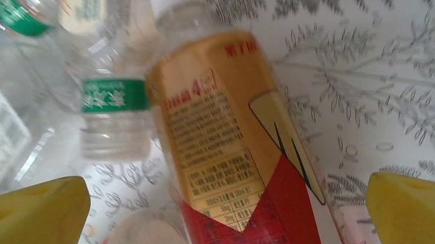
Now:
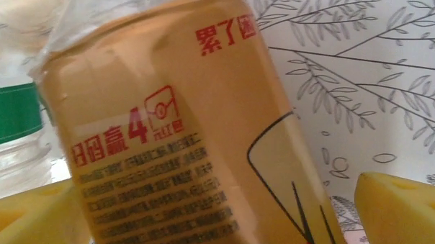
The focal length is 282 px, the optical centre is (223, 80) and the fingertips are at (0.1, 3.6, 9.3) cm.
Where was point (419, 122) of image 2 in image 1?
[409, 120]
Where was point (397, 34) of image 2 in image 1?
[389, 58]
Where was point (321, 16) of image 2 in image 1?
[336, 46]
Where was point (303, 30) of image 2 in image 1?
[323, 55]
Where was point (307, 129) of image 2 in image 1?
[326, 124]
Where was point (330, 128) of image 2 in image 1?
[343, 123]
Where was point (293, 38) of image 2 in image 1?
[316, 60]
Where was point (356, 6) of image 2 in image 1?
[359, 39]
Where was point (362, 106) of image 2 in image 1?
[366, 107]
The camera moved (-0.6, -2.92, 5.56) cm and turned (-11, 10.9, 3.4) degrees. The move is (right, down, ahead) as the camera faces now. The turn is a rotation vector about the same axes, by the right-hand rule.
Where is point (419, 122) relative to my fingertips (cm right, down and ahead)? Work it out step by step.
Match in image 1: (409, 120)
Lens distortion: small
Corrected for the turn = (409, 120) rotated by (11, -10.9, -3.4) degrees = (339, 56)
Disparity in x = 339 - 419 = -80 px
Pixels from centre = 339 - 223 = 116 px
Depth = (focal length · move right - pixels from centre · move ahead) / disparity = (282 · (-0.6) - 116 · 5.56) / (-80) = (-169.2 - 644.96) / (-80) = -814.16 / (-80) = 10.2 cm
Right of the camera = (x - centre x) · depth / focal length = (419 - 223) · 10.2 / 282 = 7.1 cm
Down from the camera = (y - centre y) · depth / focal length = (122 - 80) · 10.2 / 282 = 1.5 cm
From the fingertips = (right, down, depth) - fingertips = (7.1, 1.5, 10.2) - (0.1, 3.6, 9.3) = (7.0, -2.1, 0.9) cm
Between the fingers? no
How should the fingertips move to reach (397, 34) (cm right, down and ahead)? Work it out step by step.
Match in image 1: (389, 58)
Lens distortion: small
Corrected for the turn = (389, 58) rotated by (11, -10.9, -3.4) degrees = (325, -2)
Disparity in x = 325 - 397 = -72 px
Pixels from centre = 325 - 223 = 102 px
Depth = (focal length · move right - pixels from centre · move ahead) / disparity = (282 · (-0.6) - 102 · 5.56) / (-72) = (-169.2 - 567.12) / (-72) = -736.32 / (-72) = 10.2 cm
Right of the camera = (x - centre x) · depth / focal length = (397 - 223) · 10.2 / 282 = 6.3 cm
Down from the camera = (y - centre y) · depth / focal length = (34 - 80) · 10.2 / 282 = -1.7 cm
From the fingertips = (right, down, depth) - fingertips = (6.3, -1.7, 10.2) - (0.1, 3.6, 9.3) = (6.2, -5.3, 0.9) cm
Between the fingers? no
